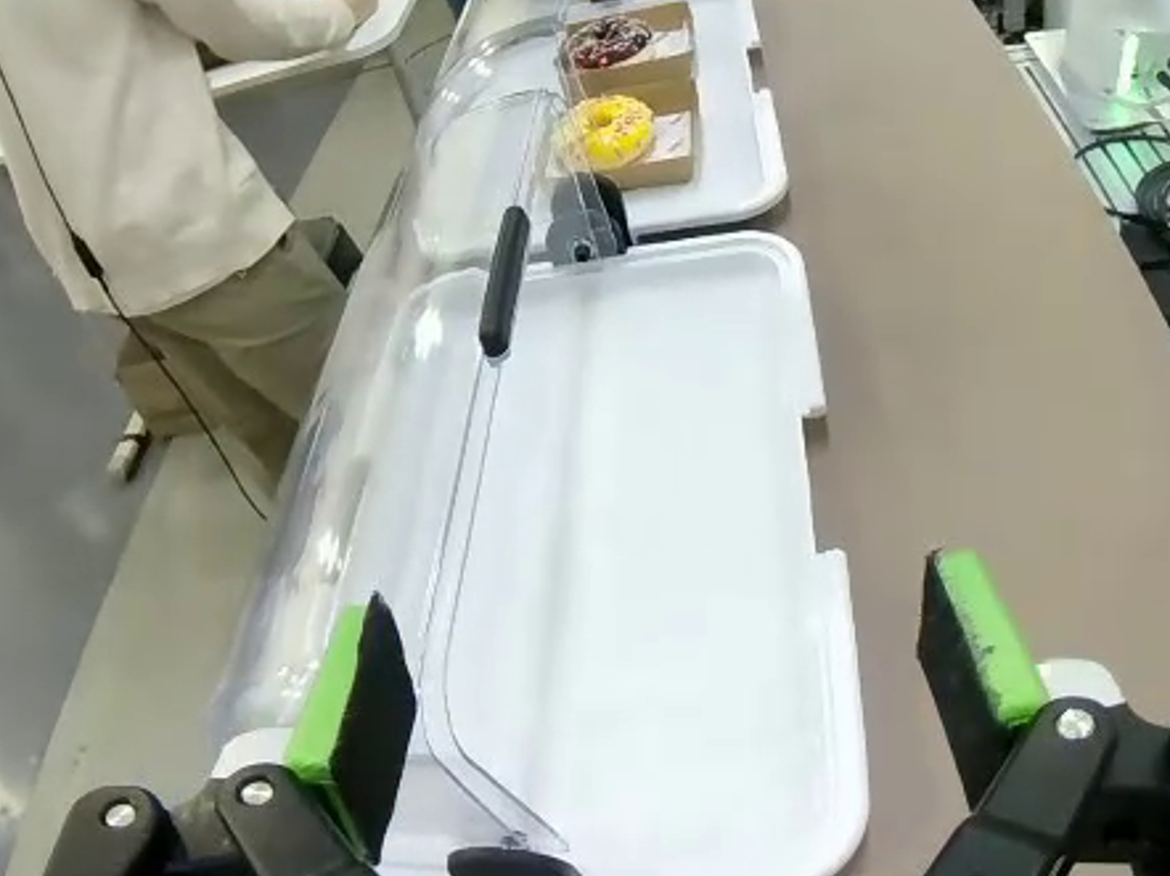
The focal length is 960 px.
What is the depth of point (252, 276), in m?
1.05
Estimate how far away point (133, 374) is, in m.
2.01
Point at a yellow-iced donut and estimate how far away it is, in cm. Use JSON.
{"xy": [607, 131], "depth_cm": 82.6}
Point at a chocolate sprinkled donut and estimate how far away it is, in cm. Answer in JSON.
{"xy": [607, 46], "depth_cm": 94.0}
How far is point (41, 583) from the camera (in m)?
1.85
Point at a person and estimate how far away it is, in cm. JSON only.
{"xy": [125, 70], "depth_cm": 88.7}
